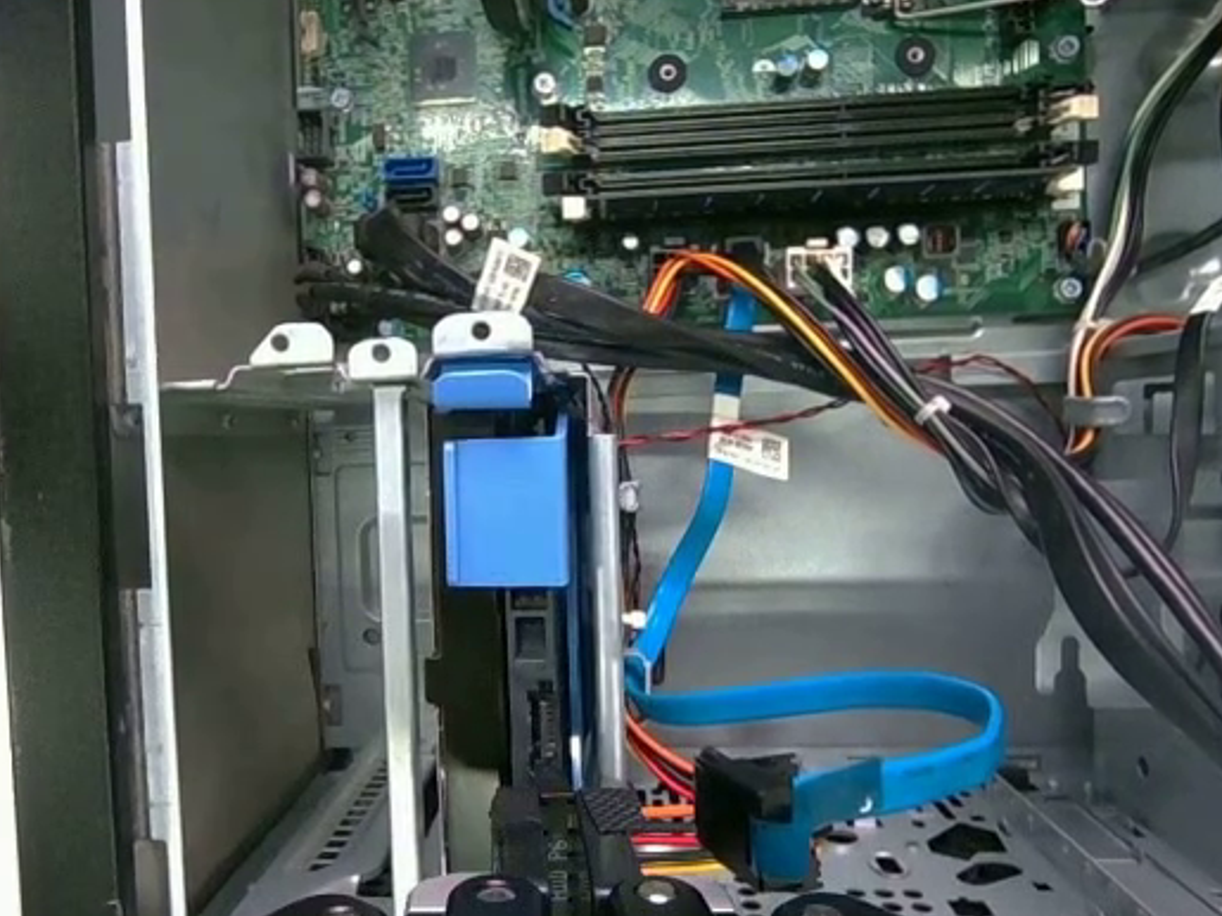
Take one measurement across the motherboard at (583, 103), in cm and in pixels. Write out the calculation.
Actual size ≈ 23.8 cm
Opposite edges: (300, 103), (1092, 103)
Apparent size = 1092 - 300 = 792 px
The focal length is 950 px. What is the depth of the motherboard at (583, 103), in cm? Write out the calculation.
Distance = focal length · actual size / apparent size = 950 · 23.8 / 792 = 28.5 cm
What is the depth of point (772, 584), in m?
0.315
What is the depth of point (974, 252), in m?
0.286
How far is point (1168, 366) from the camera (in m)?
0.241
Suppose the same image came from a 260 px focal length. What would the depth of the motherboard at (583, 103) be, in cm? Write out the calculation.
Distance = focal length · actual size / apparent size = 260 · 23.8 / 792 = 7.8 cm
